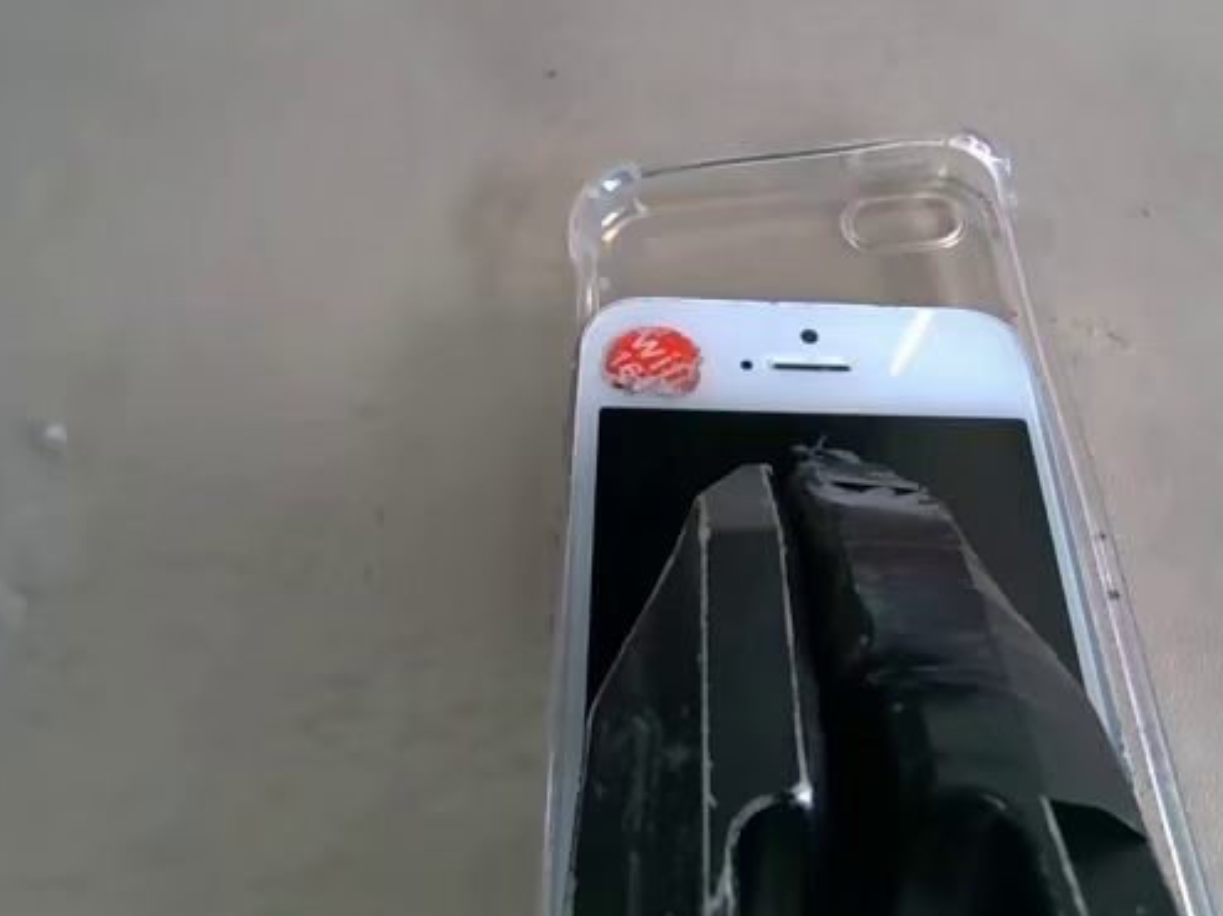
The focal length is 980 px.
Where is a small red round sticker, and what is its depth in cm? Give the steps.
Location: (642, 355)
Edges: (605, 360), (699, 360)
Size in the image = 699 - 605 = 94 px
Actual size ≈ 1.2 cm
Depth = focal length × actual size / size in the image = 980 × 1.2 / 94 = 12.5 cm
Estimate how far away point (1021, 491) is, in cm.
11.4
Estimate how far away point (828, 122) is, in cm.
15.4
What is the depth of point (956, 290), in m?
0.140
